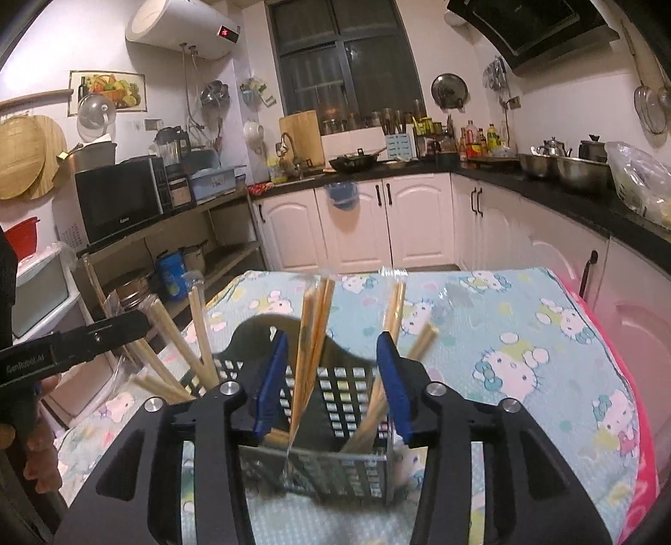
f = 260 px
Order the spot at pixel column 439, row 399 and the spot at pixel column 203, row 204 by distance to the camera: which is closest?
Answer:
spot at pixel column 439, row 399
Tell me the distance between the spot at pixel column 121, row 203 and the spot at pixel column 297, row 434. (in mm) Leave out the unit.
Answer:
1003
In this picture, how far from the camera is the spot at pixel column 395, row 146, in mm? Leave out the unit.
Answer:
1777
